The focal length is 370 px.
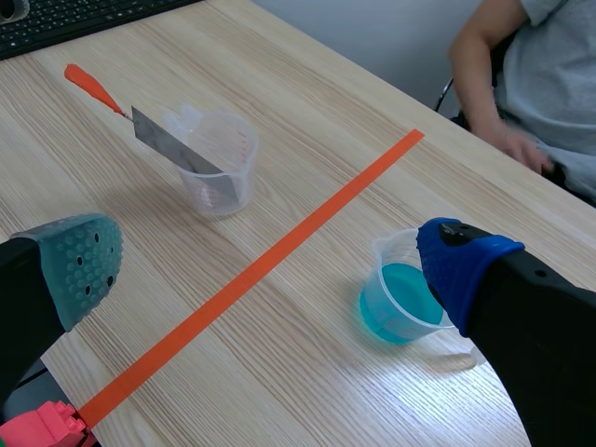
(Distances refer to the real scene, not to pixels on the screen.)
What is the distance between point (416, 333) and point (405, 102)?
15.89 inches

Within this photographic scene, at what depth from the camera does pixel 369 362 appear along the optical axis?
35.2cm

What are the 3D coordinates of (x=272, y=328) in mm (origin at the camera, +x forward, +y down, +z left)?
(360, 105, 31)

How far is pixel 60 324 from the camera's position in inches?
3.50

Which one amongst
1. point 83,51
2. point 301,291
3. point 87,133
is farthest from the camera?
point 83,51

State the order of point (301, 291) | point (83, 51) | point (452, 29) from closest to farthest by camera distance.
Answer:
1. point (301, 291)
2. point (83, 51)
3. point (452, 29)

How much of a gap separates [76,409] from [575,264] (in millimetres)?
559

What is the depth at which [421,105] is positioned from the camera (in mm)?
592

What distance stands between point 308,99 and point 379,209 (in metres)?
0.224

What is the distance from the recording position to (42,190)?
1.373 ft

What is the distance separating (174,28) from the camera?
2.078 ft

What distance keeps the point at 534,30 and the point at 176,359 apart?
0.852m

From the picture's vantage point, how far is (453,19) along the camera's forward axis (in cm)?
91.4

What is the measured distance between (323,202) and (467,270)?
0.367 m

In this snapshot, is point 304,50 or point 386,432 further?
point 304,50

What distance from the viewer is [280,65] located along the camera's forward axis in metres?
0.609

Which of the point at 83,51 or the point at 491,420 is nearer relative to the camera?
the point at 491,420

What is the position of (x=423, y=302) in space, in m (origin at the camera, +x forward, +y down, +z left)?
(0.365, 0.081, -0.120)

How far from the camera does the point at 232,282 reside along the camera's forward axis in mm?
382

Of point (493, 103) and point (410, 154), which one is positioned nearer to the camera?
point (410, 154)

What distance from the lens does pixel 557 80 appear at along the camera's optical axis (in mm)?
680

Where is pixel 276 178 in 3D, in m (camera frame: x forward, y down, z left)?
(0.470, -0.056, 0.035)

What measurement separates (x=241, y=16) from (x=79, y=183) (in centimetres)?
45.1
